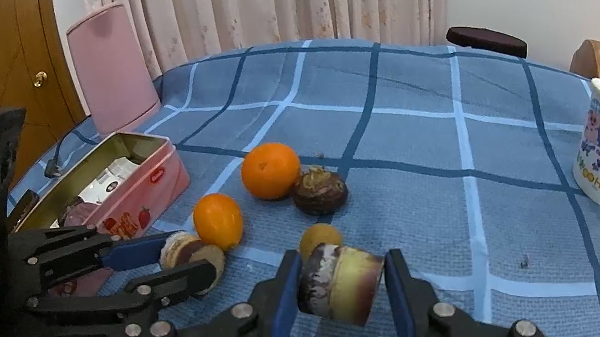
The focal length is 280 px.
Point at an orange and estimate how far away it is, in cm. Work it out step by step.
Location: (271, 168)
Opposite edges: (270, 143), (270, 199)
Size in the image = 199 − 143 = 56 px
Physical size ≈ 4.3 cm
Distance from the camera = focal length × physical size / size in the image = 280 × 4.3 / 56 = 21.5 cm
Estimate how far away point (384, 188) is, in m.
0.21
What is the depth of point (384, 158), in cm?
23.9
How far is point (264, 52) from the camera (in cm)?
38.4
